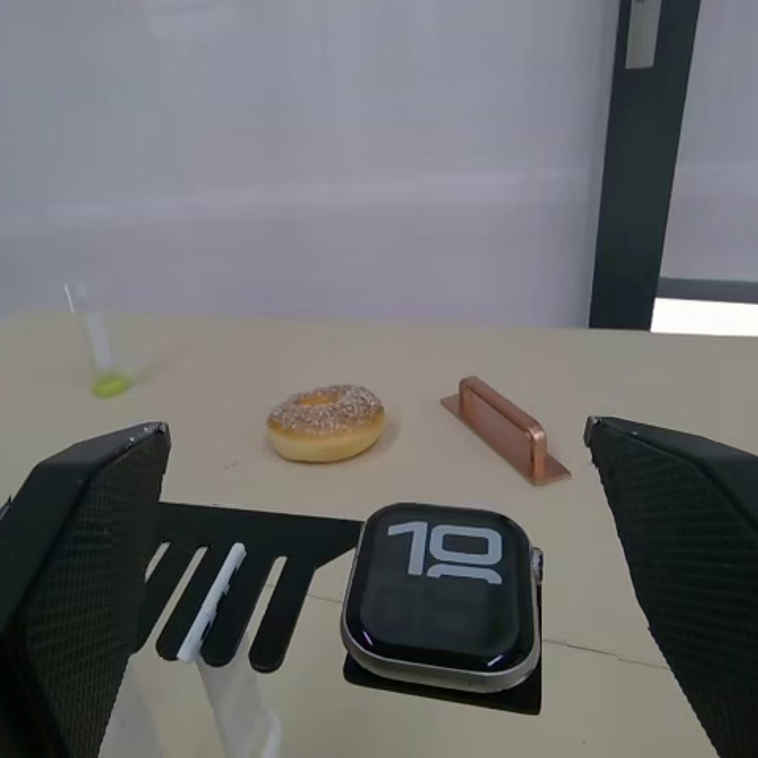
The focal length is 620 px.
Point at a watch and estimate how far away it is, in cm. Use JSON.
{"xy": [441, 594], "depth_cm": 11.6}
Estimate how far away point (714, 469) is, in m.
0.073
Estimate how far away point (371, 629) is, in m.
0.110
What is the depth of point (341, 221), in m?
0.844
